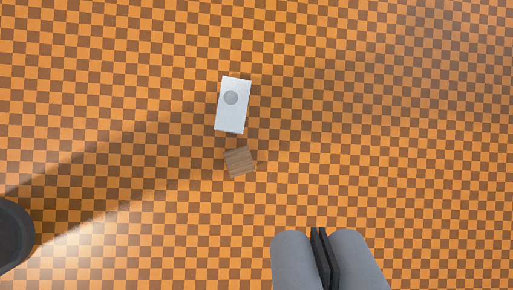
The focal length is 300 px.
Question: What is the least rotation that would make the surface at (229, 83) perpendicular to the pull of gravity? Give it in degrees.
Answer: 0

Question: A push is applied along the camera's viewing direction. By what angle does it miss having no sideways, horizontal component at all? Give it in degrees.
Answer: 8

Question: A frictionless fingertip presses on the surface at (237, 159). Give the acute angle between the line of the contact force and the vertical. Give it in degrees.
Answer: 0

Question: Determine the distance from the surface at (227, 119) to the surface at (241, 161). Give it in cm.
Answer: 5

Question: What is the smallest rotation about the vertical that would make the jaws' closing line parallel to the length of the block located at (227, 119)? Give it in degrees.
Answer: 80

